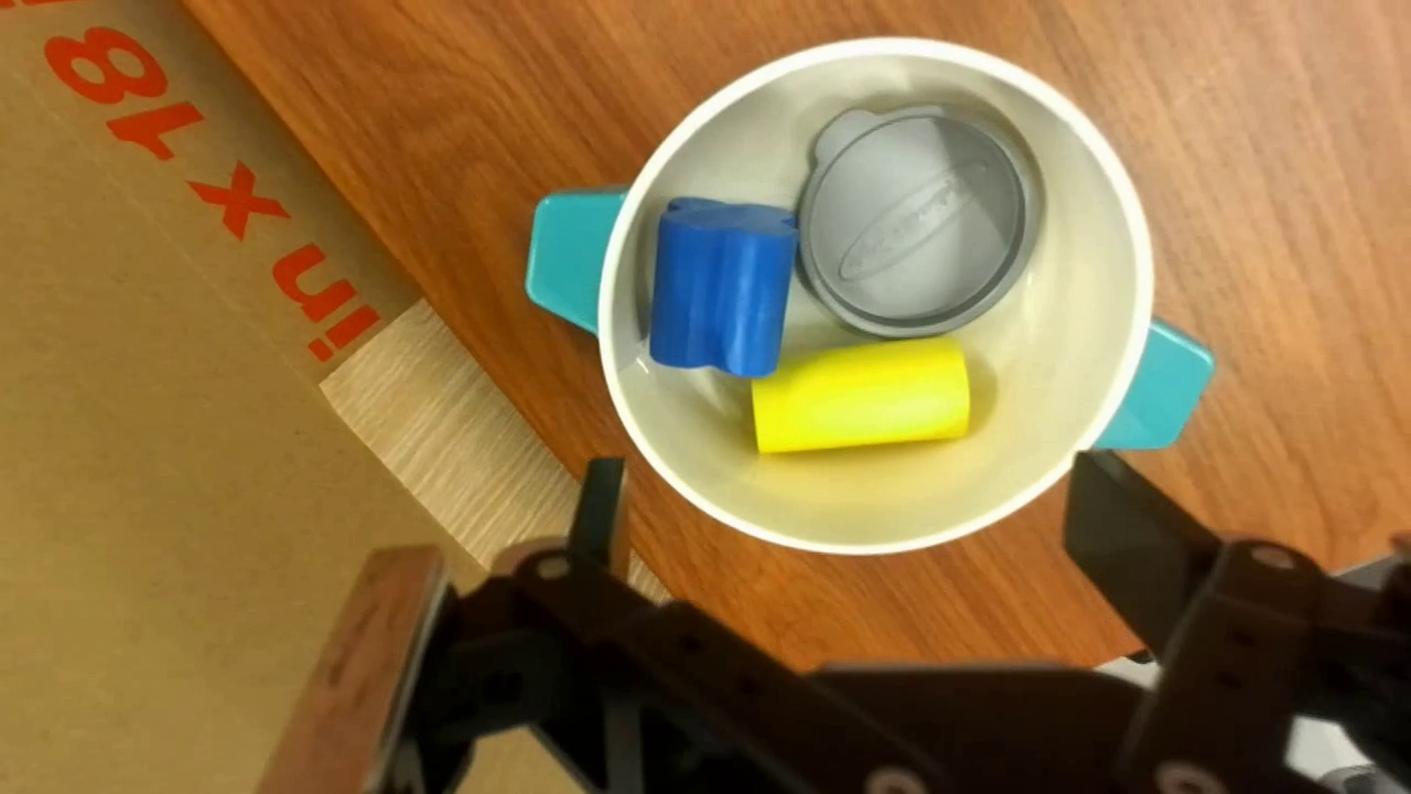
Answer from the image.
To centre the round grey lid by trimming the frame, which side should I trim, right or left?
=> left
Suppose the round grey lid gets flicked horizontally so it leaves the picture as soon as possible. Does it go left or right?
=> right
